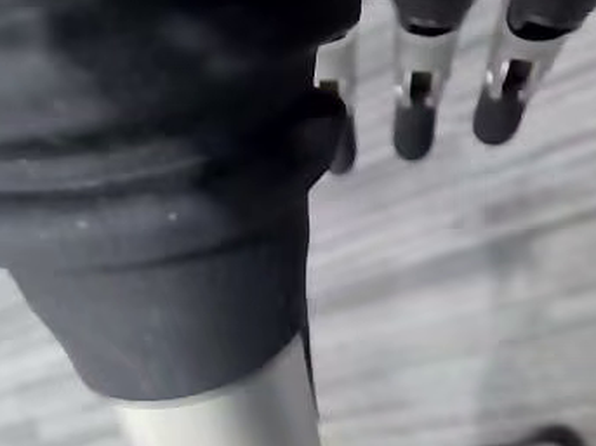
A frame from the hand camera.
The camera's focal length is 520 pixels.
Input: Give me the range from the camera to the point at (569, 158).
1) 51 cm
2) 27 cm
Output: 1)
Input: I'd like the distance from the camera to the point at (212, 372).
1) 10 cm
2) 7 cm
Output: 2)
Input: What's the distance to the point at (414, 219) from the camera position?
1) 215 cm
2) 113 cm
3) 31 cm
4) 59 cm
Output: 4)
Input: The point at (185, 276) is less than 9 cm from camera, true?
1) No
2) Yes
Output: 2)
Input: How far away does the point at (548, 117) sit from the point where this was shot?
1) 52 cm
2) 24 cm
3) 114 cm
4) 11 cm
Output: 1)
